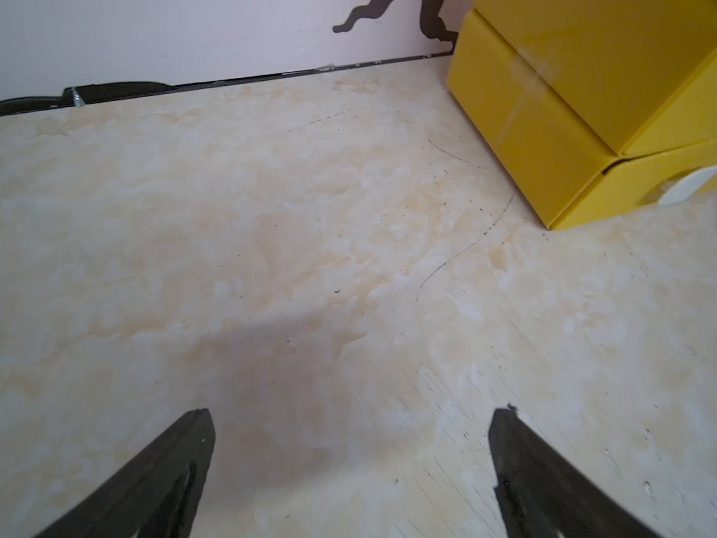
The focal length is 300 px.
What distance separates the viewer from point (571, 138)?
0.22 m

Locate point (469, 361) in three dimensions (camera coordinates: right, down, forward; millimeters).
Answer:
(74, 58, 209)

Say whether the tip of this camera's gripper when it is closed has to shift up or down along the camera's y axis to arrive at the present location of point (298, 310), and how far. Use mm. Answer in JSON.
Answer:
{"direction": "up", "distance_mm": 19}

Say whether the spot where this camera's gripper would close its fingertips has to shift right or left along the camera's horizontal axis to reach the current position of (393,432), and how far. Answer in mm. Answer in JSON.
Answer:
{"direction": "right", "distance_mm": 26}

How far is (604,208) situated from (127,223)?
1.270 ft

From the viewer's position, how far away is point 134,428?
6.88 inches

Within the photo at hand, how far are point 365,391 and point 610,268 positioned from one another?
0.22 m

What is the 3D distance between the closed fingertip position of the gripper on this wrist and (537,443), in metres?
0.05

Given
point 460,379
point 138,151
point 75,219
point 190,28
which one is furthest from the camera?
point 190,28

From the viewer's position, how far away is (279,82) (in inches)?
13.28

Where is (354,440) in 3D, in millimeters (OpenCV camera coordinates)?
(-3, 95, 182)

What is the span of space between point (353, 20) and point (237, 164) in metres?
0.24

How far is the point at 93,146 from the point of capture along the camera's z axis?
274 millimetres

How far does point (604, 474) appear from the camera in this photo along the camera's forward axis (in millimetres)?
185

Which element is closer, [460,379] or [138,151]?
[460,379]

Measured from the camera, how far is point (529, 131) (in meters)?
0.25

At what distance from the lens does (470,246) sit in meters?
0.25

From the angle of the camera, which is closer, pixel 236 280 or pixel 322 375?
pixel 322 375

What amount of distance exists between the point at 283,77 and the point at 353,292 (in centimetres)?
27.7

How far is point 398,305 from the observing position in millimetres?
224

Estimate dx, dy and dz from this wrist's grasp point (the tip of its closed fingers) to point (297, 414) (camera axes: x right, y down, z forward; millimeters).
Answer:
(-33, 36, 89)

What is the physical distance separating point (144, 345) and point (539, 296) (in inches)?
11.19

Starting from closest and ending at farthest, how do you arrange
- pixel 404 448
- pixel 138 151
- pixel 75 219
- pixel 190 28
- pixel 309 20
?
pixel 404 448 < pixel 75 219 < pixel 138 151 < pixel 190 28 < pixel 309 20

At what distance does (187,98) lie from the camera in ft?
1.03

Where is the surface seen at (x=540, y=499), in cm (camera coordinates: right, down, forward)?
(4.3, 5.1, 7.6)

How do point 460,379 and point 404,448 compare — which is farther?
point 460,379

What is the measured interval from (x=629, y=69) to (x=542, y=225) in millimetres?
116
